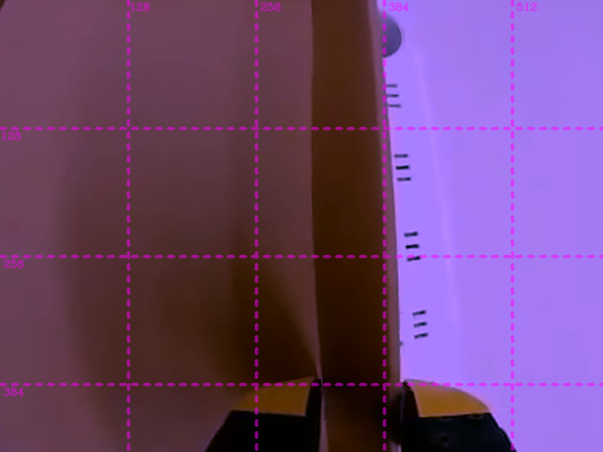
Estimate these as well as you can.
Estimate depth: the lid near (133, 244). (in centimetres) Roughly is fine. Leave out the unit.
11
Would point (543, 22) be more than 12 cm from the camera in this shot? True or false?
true
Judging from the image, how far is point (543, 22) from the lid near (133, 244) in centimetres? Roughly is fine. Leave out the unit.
32
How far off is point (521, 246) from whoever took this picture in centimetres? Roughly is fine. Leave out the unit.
17
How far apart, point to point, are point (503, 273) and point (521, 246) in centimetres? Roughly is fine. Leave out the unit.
2
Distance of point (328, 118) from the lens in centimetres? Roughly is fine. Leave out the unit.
12
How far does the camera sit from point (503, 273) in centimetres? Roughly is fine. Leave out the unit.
17
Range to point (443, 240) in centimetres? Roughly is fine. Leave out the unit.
17
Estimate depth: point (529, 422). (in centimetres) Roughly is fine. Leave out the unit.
16
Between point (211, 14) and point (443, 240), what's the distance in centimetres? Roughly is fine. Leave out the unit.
16
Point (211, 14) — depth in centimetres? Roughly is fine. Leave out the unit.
13
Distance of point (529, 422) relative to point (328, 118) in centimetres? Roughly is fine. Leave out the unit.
24
